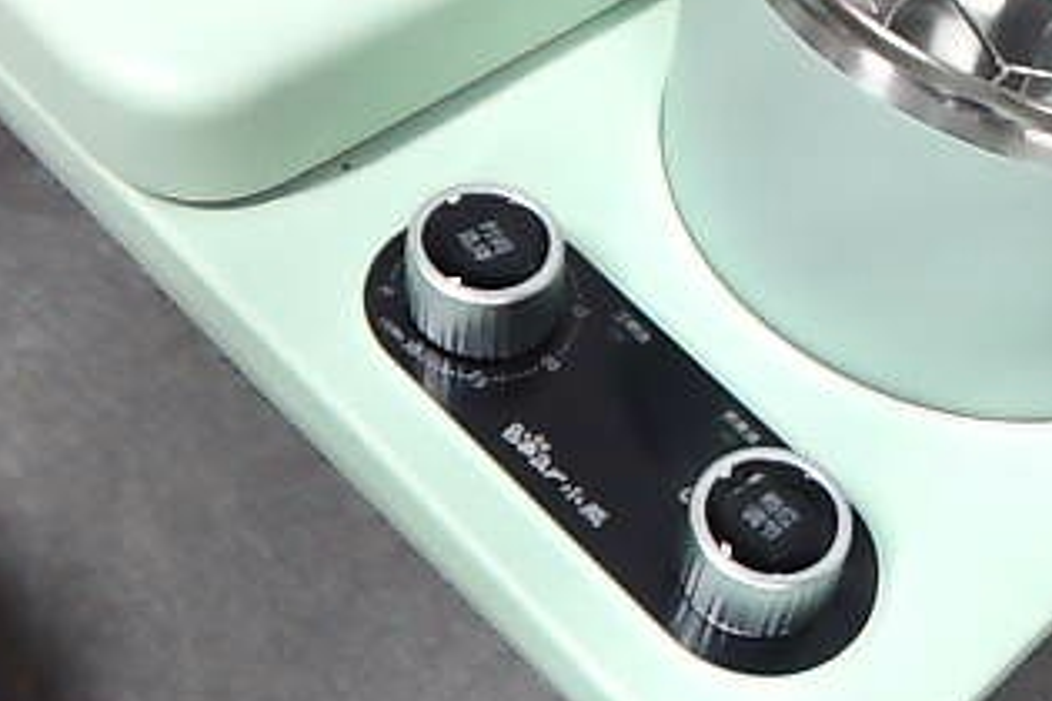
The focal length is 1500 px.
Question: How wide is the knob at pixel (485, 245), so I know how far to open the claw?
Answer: Around 3.2 centimetres across.

